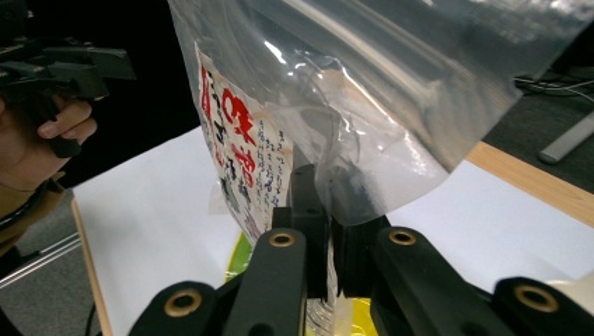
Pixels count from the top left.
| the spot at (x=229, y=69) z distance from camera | 12.0 centimeters |
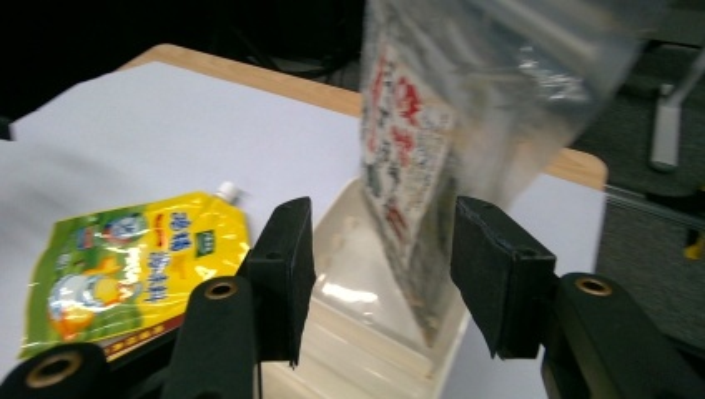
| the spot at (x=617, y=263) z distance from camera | 106.9 centimeters |
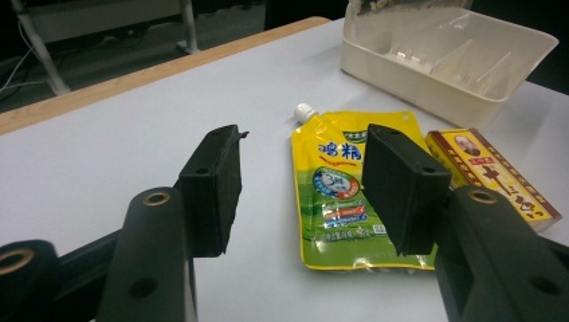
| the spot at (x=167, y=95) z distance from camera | 36.7 centimeters |
